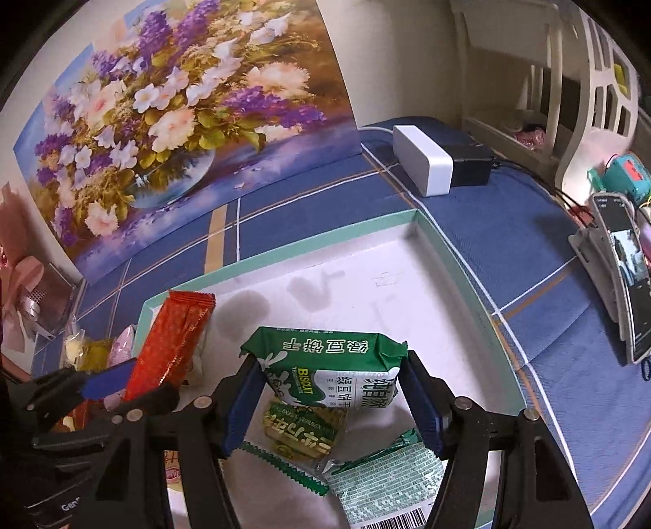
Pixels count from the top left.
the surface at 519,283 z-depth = 16.9 cm
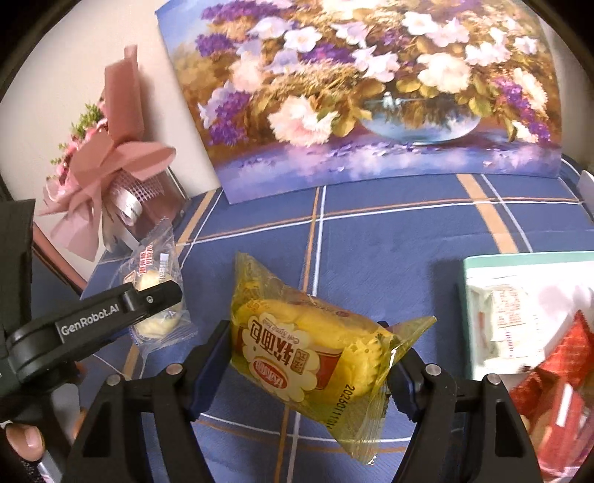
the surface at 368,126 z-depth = 23.9 cm
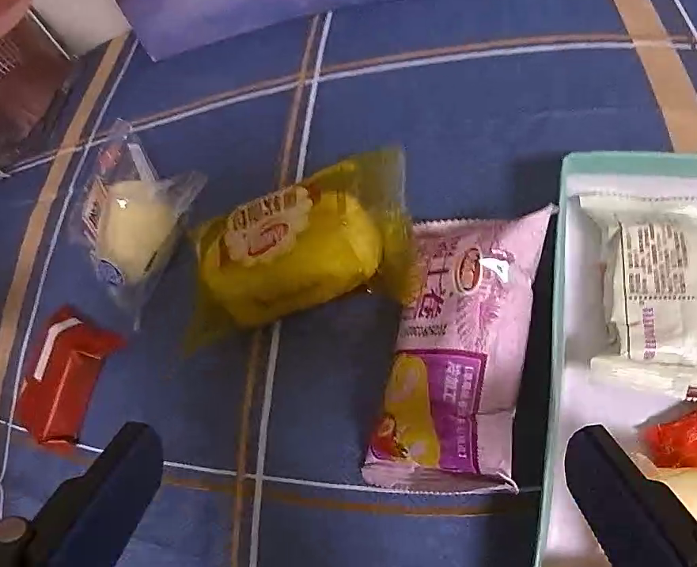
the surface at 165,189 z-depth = 23.3 cm
